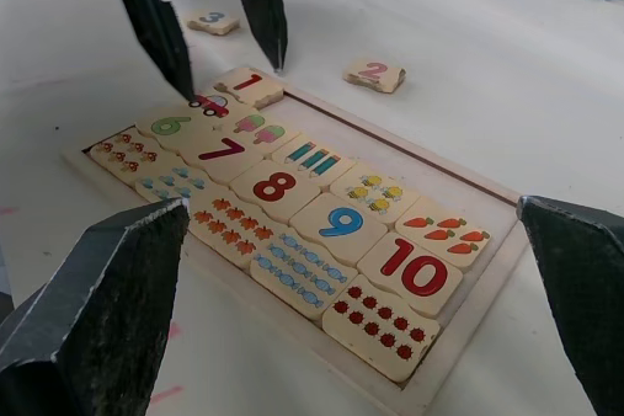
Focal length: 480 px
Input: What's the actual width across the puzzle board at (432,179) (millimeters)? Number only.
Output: 158
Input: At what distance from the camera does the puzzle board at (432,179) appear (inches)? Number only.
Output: 9.3
